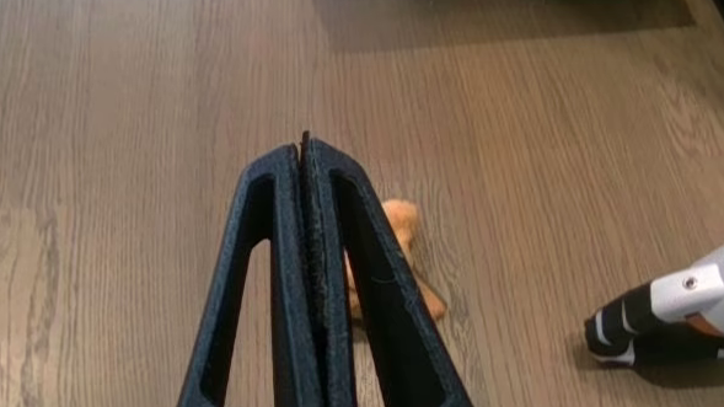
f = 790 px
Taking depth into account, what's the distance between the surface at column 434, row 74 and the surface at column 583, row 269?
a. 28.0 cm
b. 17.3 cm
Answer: a.
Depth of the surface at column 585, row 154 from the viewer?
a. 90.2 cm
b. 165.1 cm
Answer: a.
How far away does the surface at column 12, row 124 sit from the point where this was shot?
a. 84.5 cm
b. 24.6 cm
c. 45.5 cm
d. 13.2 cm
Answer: a.
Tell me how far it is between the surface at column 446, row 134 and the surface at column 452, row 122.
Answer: 1.9 cm.
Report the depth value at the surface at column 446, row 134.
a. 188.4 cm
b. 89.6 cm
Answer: b.
